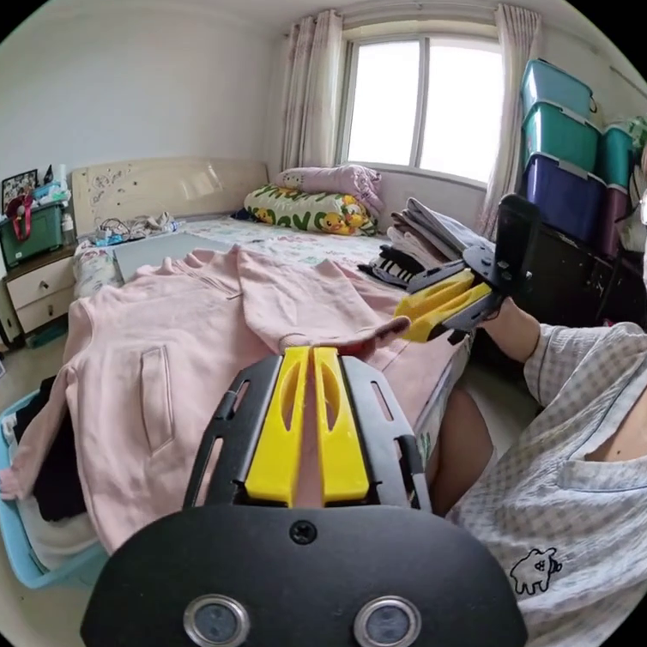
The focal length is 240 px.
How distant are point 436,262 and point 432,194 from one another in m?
2.36

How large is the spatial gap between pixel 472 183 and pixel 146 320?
11.597 feet

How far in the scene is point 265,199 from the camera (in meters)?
3.00

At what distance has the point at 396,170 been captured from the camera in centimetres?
294.0

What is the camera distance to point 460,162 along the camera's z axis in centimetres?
255.5

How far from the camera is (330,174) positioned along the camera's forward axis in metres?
2.65

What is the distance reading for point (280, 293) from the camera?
84.1cm

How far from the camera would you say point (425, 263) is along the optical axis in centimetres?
112.0

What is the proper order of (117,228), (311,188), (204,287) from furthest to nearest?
1. (311,188)
2. (117,228)
3. (204,287)

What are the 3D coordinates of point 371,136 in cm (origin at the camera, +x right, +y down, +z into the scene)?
(79.2, -292.5, 311.0)

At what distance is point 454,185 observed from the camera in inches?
101.07

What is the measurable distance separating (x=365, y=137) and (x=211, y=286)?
3.79 m

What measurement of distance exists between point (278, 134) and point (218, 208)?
5.541ft

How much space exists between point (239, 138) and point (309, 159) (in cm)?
134.9

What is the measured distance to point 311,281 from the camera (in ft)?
3.22

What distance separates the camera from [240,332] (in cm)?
62.3

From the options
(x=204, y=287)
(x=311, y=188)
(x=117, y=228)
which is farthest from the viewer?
(x=311, y=188)

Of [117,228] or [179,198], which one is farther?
[179,198]

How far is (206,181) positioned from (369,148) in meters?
2.62

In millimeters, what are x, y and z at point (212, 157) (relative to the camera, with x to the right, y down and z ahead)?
(-1751, -2752, 3152)

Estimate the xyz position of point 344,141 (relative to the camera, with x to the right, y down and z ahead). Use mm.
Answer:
(378, -2953, 3281)

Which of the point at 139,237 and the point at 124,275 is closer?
the point at 124,275
